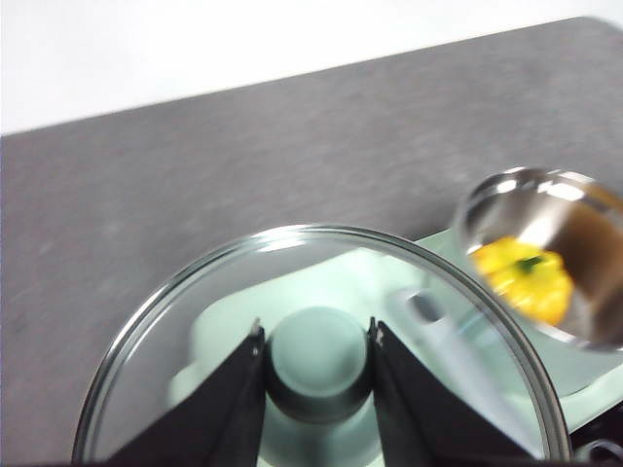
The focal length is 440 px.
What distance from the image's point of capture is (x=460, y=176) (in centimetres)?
56.4

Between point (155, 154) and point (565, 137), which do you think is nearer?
point (155, 154)

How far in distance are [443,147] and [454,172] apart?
49 millimetres

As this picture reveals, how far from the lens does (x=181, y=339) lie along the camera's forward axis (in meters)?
0.18

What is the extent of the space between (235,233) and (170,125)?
0.20 meters

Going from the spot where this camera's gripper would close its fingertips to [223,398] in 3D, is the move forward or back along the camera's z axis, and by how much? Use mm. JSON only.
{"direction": "back", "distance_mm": 39}

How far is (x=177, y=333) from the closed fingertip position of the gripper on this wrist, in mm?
78

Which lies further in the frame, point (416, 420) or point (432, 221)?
point (432, 221)

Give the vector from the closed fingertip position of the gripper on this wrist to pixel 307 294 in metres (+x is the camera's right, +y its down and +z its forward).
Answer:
(-0.006, -0.004, 0.066)

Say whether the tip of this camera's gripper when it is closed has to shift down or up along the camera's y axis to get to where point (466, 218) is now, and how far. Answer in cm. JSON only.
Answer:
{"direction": "up", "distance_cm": 4.1}

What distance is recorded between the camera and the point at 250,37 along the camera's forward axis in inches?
23.62

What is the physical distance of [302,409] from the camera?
107 millimetres

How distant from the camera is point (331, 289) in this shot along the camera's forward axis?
0.19 metres

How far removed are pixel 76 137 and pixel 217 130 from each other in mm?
171

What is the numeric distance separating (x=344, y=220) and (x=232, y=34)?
29.7cm

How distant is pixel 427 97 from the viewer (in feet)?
2.19

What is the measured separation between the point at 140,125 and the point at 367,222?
0.32 m

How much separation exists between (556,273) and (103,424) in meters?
0.32

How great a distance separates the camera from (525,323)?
0.28 m

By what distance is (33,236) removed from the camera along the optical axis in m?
0.45

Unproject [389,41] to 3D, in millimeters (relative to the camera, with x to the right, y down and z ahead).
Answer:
(114, -311, 715)

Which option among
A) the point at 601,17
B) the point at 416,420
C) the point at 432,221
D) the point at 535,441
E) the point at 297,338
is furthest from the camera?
the point at 601,17

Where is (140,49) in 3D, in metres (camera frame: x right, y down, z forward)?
(-0.218, -0.227, 0.545)

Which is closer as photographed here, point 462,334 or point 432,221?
point 462,334

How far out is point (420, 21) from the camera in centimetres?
71.3

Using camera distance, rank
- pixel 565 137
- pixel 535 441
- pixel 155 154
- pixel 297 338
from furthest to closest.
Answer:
pixel 565 137, pixel 155 154, pixel 535 441, pixel 297 338

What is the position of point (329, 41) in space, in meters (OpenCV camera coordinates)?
(0.016, -0.288, 0.662)
